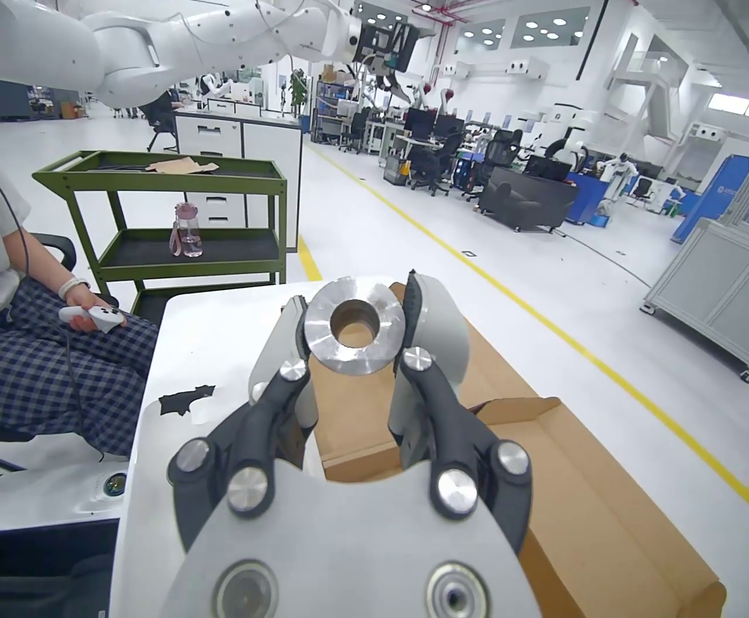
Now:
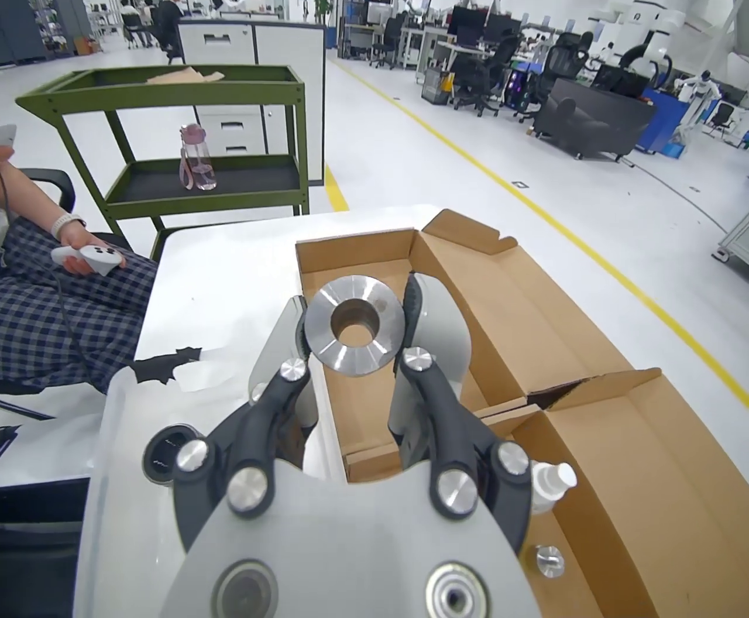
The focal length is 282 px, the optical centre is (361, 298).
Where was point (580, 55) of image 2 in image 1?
[512, 148]
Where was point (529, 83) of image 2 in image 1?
[473, 169]
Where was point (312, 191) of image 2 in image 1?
[288, 259]
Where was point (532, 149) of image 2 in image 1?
[478, 223]
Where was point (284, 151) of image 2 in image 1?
[264, 225]
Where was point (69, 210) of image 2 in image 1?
[72, 273]
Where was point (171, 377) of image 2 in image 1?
[187, 410]
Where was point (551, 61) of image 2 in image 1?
[490, 152]
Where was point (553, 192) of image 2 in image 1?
[497, 259]
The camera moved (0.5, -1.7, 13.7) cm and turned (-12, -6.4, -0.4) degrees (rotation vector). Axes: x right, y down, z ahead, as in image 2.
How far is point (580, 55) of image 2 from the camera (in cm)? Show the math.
Match in image 1: (512, 148)
Lens distortion: too large to triangulate
Estimated depth ≈ 292.8 cm
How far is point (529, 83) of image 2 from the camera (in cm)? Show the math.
Match in image 1: (473, 169)
Lens distortion: too large to triangulate
Estimated depth ≈ 358.3 cm
